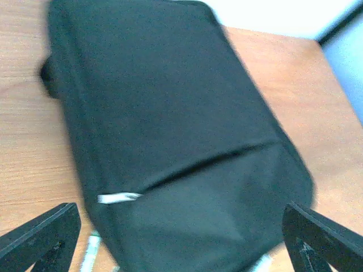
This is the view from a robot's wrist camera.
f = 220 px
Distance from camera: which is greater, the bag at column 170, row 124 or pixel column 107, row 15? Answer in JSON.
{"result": "pixel column 107, row 15"}
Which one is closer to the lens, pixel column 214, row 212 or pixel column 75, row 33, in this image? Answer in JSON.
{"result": "pixel column 214, row 212"}
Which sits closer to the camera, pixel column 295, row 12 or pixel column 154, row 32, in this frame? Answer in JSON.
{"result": "pixel column 154, row 32"}
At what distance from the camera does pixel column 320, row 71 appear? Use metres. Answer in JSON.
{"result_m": 0.626}
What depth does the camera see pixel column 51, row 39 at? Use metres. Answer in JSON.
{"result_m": 0.274}
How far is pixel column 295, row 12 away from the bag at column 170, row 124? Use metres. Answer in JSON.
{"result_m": 0.556}
